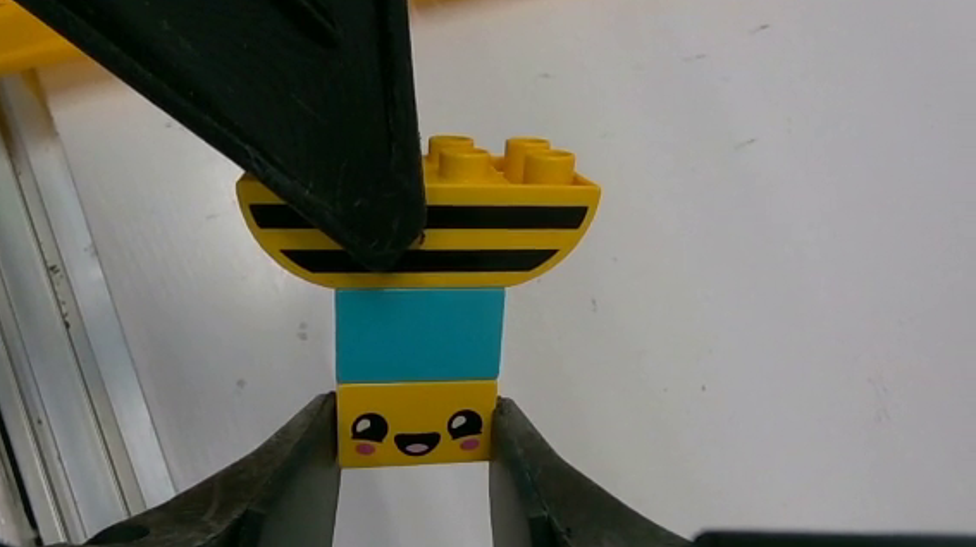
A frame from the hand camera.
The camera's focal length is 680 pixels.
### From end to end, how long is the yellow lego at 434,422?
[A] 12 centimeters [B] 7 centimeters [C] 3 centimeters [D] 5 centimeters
C

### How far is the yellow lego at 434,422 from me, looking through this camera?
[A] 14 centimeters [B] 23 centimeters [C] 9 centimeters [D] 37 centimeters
A

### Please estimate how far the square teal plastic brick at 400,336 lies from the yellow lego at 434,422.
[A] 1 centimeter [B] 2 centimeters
B

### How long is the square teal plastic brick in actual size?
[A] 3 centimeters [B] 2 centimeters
A

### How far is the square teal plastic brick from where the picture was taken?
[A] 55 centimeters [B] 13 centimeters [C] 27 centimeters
B

